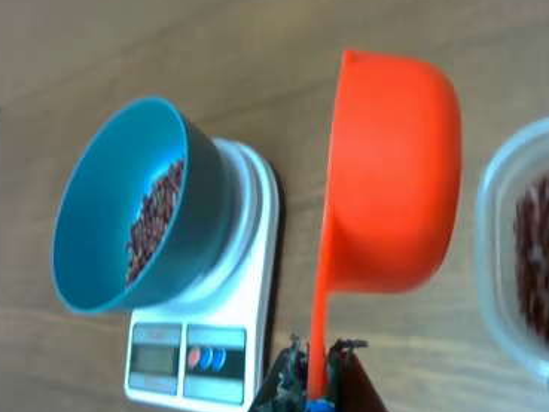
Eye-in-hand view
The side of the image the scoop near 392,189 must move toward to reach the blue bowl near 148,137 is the left.
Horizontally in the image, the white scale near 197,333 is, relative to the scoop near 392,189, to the left.
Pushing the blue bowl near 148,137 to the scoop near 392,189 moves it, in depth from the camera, closer
